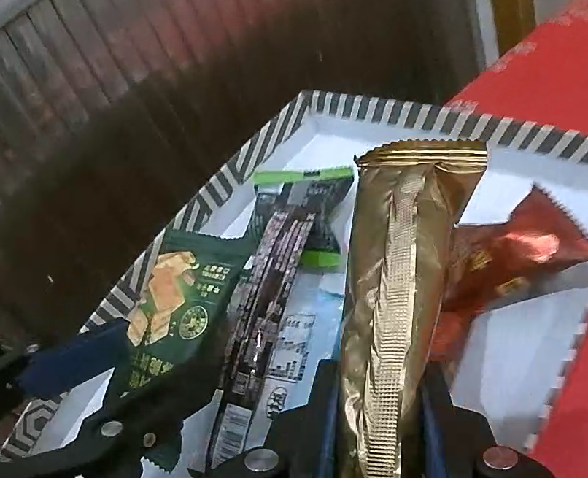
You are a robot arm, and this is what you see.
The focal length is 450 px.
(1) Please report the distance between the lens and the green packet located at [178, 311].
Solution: Roughly 17 cm.
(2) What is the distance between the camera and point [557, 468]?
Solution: Roughly 13 cm from the viewpoint.
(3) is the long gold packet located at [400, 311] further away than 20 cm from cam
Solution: no
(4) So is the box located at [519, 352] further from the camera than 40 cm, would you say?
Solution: no
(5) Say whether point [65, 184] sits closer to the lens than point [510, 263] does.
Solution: no
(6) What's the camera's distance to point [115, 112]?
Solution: Estimated at 38 cm.
